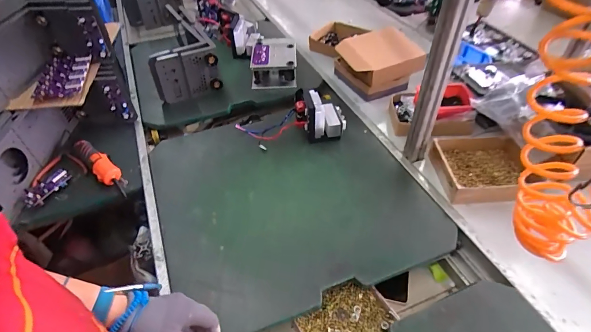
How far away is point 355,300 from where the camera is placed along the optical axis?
28.38 inches

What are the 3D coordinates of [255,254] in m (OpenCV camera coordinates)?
(-0.086, 0.190, 0.761)

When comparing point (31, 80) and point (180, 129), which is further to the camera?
point (180, 129)

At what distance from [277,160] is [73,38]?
2.302 ft

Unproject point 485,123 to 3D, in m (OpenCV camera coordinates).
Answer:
(0.515, -0.116, 0.962)

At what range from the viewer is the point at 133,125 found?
109.9 centimetres

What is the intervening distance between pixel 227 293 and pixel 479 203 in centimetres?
58.6

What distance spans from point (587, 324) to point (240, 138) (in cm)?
86.6

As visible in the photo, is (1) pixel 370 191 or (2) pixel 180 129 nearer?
(1) pixel 370 191

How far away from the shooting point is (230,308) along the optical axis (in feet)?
2.161

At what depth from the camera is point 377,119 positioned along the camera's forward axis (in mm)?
1066

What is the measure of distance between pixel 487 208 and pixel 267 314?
0.538 metres

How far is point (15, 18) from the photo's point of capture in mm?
1005

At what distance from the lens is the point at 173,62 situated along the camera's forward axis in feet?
3.737

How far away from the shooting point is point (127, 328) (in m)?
0.450

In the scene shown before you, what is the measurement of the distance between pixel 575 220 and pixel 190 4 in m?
2.089

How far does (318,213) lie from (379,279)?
22.1 cm

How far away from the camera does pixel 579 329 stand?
61.3cm

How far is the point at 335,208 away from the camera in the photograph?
0.857 metres

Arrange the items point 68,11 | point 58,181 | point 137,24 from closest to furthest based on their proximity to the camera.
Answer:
point 58,181 < point 68,11 < point 137,24

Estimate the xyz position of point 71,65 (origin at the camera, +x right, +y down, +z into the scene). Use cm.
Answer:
(-64.8, -28.9, 102.5)

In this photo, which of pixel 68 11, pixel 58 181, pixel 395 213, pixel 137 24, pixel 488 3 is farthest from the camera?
pixel 137 24

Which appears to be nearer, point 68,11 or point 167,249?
point 167,249
